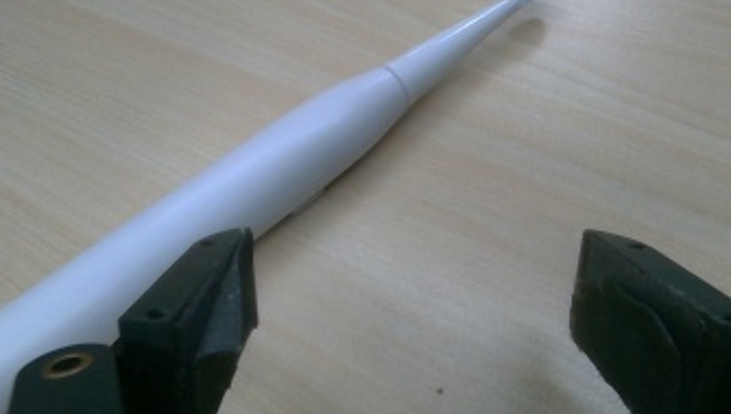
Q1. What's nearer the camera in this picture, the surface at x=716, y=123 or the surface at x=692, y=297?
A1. surface at x=692, y=297

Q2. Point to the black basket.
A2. Can't see any black basket.

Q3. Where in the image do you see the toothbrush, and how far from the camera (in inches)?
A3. x=291, y=164, 5.5in

